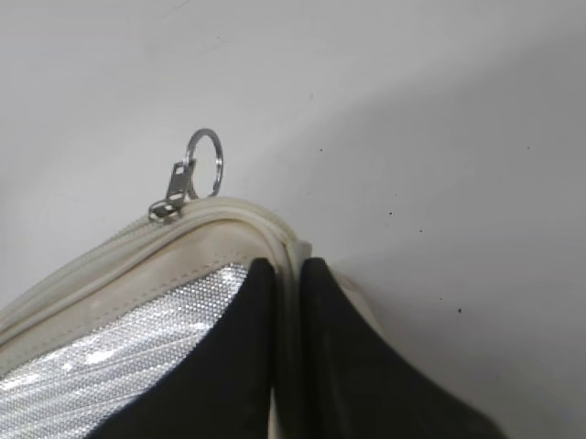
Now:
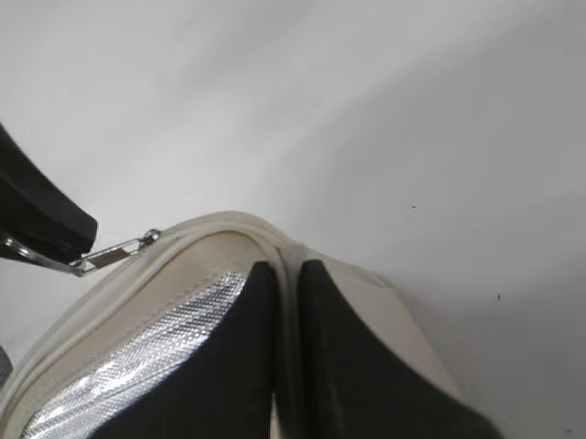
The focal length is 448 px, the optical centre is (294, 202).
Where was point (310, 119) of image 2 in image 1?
[308, 116]
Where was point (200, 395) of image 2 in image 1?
on the gripper
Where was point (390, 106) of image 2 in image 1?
[390, 117]
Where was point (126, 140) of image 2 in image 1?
[110, 105]
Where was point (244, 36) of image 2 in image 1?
[250, 20]
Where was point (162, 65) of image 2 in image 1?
[159, 35]
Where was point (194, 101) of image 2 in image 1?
[189, 78]
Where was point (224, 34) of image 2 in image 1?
[230, 15]
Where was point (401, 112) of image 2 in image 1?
[400, 125]
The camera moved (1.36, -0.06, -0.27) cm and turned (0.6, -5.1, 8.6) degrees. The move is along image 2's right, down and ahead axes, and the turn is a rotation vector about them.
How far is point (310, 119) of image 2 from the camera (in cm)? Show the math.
Same point in image 1: (308, 116)
Lens distortion: small
Without the rotation = (308, 116) rotated by (-0.6, 5.1, -8.6) degrees = (335, 116)
Shift in x = 335 - 310 = 25 px
Pixels from centre = 335 - 294 = 41 px
Depth = (focal length * move right - pixels from centre * move ahead) / shift = (448 * 1.36 - 41 * (-0.27)) / 25 = (609.28 - (-11.07)) / 25 = 620.35 / 25 = 24.8 cm
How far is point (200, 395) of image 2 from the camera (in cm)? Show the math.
Same point in image 1: it moves with the camera, so can't triangulate
Depth by eye: about 6.4 cm
